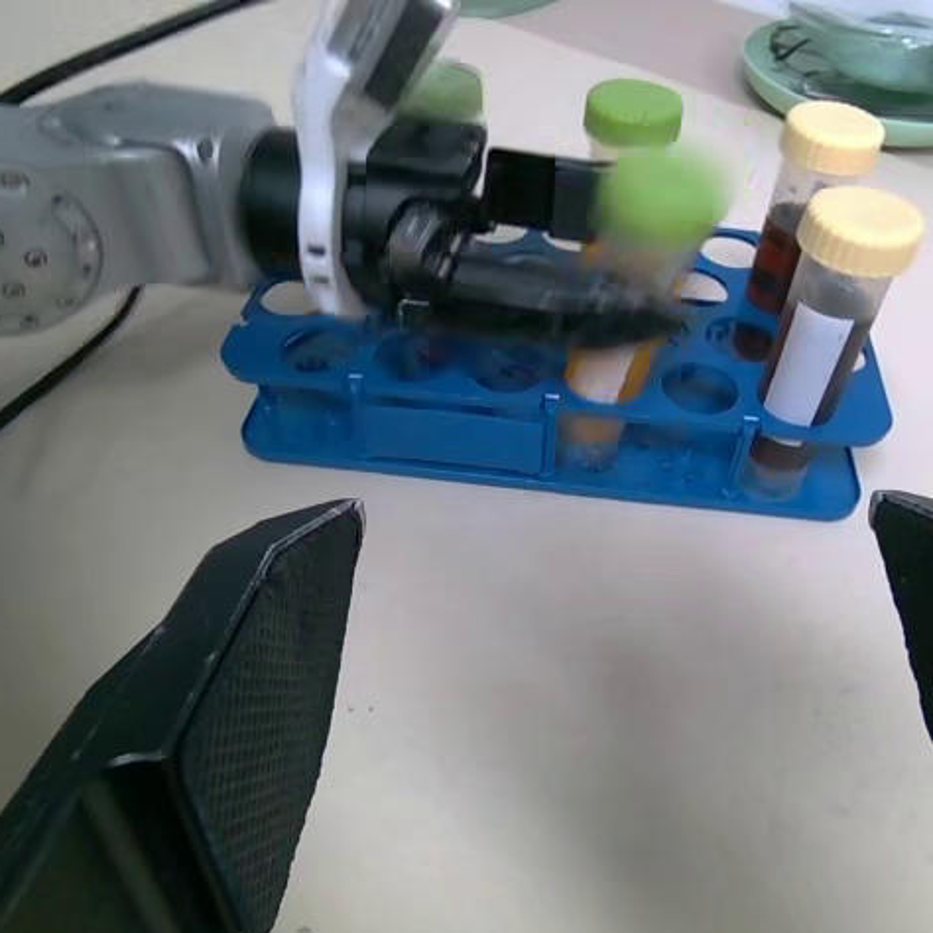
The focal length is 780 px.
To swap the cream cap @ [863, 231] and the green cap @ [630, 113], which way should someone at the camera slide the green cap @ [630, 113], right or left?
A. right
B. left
A. right
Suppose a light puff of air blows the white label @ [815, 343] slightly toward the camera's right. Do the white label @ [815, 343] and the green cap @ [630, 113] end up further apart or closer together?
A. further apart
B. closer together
A. further apart
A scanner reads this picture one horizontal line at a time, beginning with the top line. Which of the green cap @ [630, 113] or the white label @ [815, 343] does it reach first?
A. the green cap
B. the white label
A. the green cap
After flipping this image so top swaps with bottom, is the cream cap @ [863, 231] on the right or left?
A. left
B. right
B. right
